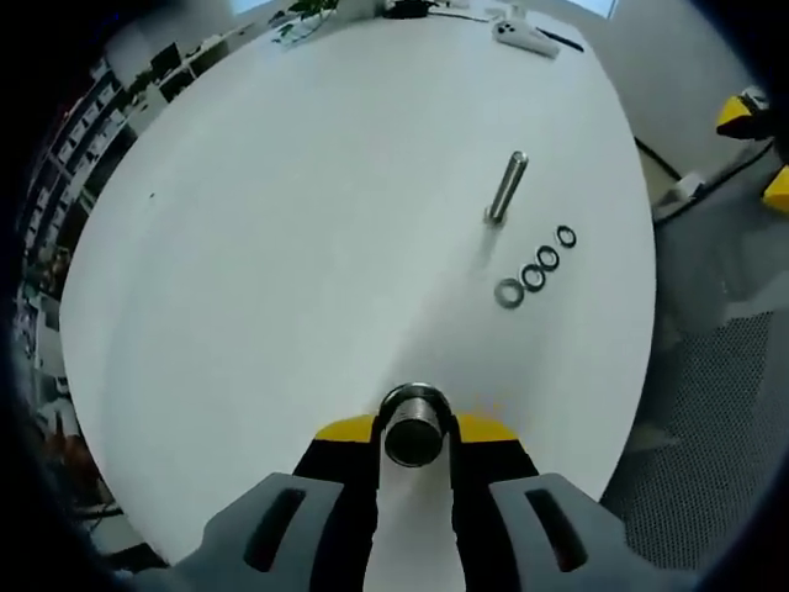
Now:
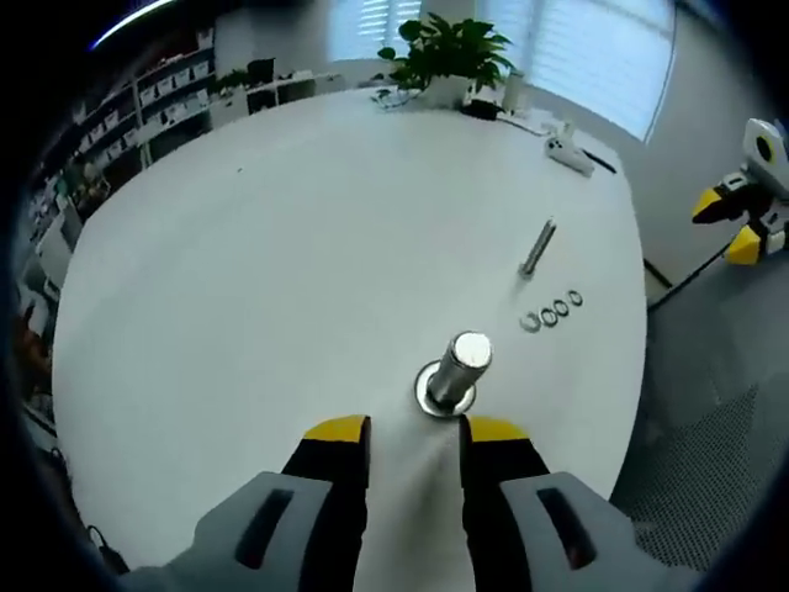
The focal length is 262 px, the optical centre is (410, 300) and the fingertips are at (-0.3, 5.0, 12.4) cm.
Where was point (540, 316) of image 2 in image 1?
[522, 280]
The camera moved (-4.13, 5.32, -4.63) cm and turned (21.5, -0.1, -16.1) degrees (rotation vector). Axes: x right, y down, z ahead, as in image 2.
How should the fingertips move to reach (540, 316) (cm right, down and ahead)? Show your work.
In image 1: (522, 280)
Lens distortion: small
Corrected for the turn = (522, 280) rotated by (-21.5, 0.1, 16.1) degrees = (517, 415)
Shift in y = 415 − 316 = 99 px
Pixels from centre = 415 − 300 = 115 px
Depth = (focal length × move down − pixels from centre × move ahead) / shift = (262 × 5.32 − 115 × (-4.63)) / 99 = (1393.84 − (-532.45)) / 99 = 1926.29 / 99 = 19.5 cm
Right of the camera ≈ 10.7 cm
Down from the camera ≈ 1.3 cm
Offset = (right, down, depth) − fingertips = (10.7, 1.3, 19.5) − (-0.3, 5.0, 12.4) = (11.0, -3.7, 7.1) cm
Between the fingers? no
